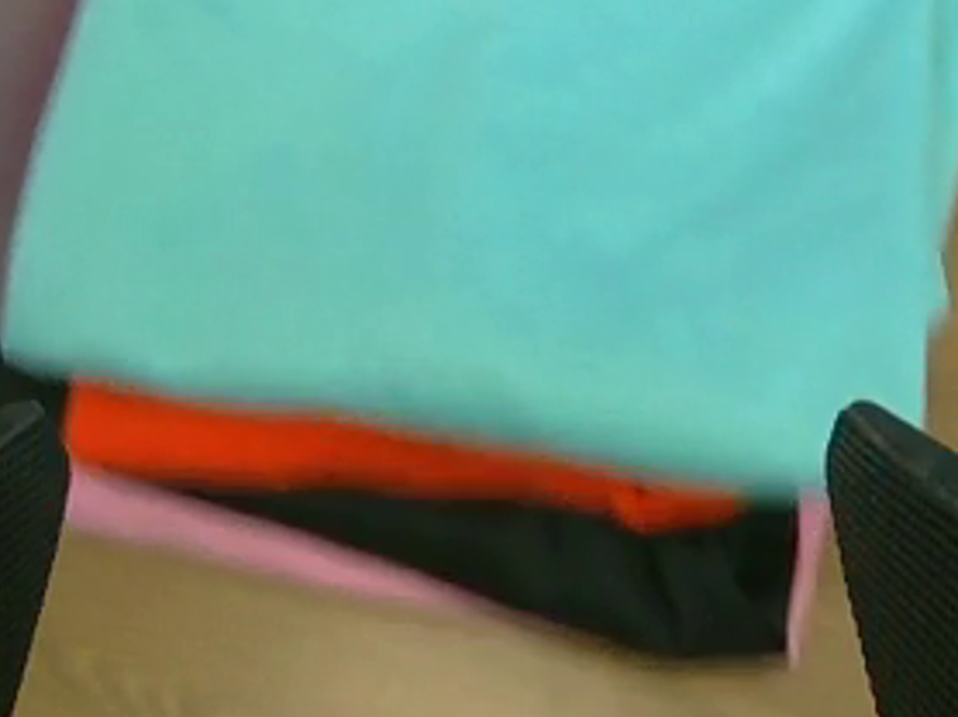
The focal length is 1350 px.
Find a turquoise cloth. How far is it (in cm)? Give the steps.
Position in the image: (522, 149)
Edge pixels: (71, 46), (948, 194)
Size in pixels = √((948 - 71)² + (194 - 46)²) = 889 px
Actual size ≈ 23.3 cm
Distance = focal length · actual size / size in pixels = 1350 · 23.3 / 889 = 35.4 cm
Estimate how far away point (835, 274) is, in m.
0.32
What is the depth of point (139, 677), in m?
0.40
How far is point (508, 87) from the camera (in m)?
0.36
